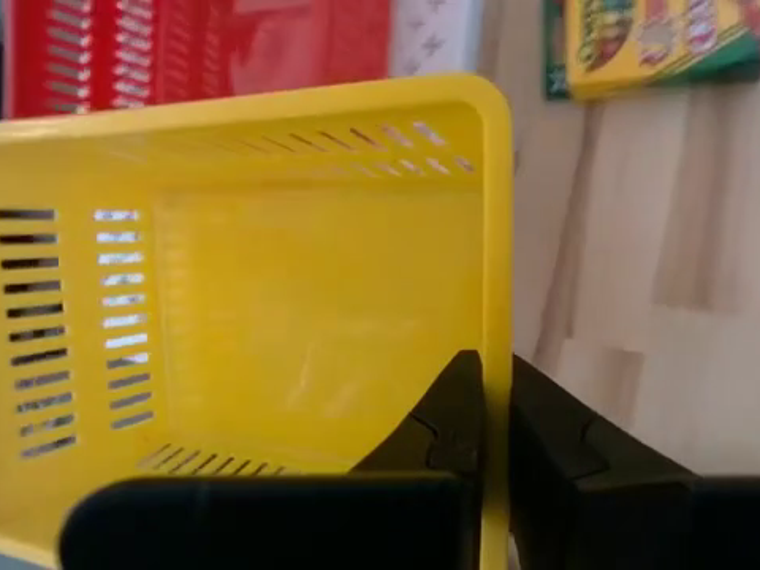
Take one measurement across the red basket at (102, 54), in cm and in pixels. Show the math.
Actual size ≈ 14.8 cm
Edge pixels: (7, 58), (387, 58)
Apparent size = 387 − 7 = 380 px
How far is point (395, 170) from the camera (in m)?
0.143
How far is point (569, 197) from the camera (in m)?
0.304
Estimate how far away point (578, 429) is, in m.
0.070
